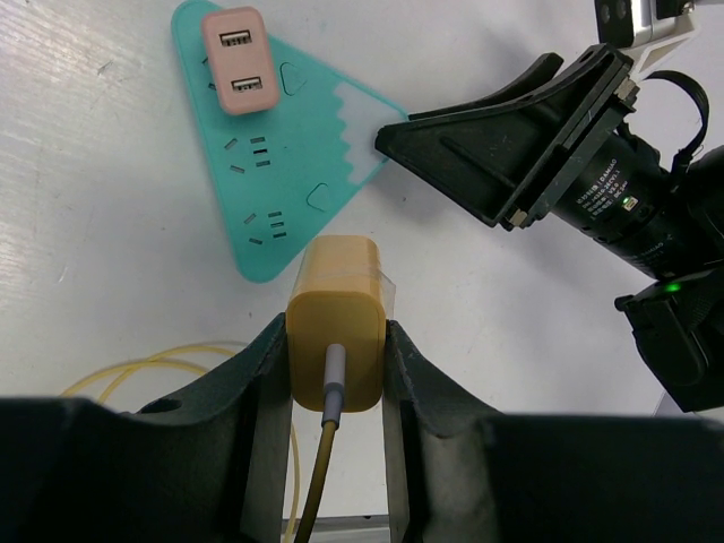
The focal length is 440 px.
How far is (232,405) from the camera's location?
0.242 ft

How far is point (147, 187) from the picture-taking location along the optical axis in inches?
9.85

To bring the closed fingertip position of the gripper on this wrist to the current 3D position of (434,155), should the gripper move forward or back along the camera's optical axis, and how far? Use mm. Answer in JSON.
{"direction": "forward", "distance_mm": 94}

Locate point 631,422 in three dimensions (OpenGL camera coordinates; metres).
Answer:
(0.022, -0.012, -0.036)

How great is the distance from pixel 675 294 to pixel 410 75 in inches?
8.68

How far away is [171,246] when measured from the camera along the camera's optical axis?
0.869 feet

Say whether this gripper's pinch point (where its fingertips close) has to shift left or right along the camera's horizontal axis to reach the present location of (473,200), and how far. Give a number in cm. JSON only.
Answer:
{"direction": "right", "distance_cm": 6.9}

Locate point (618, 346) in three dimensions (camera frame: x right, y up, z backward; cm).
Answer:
(33.4, -9.4, -56.9)

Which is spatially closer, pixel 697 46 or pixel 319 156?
pixel 319 156

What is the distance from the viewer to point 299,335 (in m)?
0.126

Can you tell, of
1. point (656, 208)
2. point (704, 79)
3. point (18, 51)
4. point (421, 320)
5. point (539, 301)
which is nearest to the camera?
point (18, 51)

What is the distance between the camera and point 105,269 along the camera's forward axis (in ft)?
0.823

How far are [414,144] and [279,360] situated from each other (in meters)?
0.168

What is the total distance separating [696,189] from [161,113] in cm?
29.2

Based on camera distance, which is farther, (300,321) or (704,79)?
(704,79)

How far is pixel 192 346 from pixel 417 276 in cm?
18.1

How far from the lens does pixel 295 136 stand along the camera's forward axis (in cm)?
24.5

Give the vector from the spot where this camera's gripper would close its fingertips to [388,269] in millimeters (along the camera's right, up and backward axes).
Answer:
(28, 21, -201)

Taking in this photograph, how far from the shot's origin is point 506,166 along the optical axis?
9.42 inches

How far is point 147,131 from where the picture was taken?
0.243m

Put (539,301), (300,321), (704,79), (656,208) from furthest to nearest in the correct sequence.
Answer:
(704,79) > (539,301) > (656,208) > (300,321)

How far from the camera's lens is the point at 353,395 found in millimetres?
83

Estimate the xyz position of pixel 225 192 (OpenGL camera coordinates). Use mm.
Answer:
(-77, 47, -253)

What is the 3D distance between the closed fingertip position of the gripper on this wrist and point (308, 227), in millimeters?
130

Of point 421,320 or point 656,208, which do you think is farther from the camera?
point 421,320

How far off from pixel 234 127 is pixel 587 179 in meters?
0.195

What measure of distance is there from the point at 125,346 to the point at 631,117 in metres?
0.509
